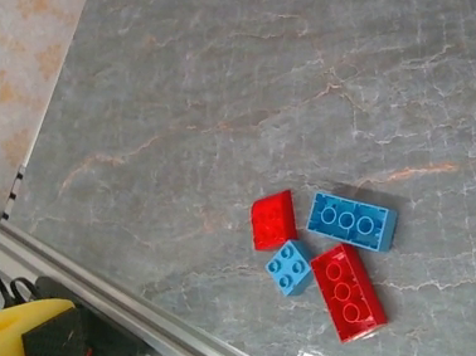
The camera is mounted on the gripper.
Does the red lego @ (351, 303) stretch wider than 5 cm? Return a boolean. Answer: False
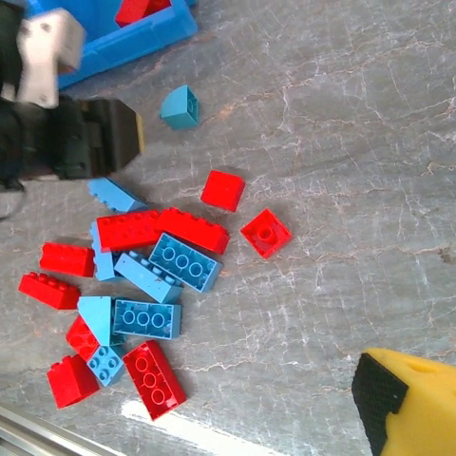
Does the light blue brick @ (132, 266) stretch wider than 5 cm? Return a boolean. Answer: False
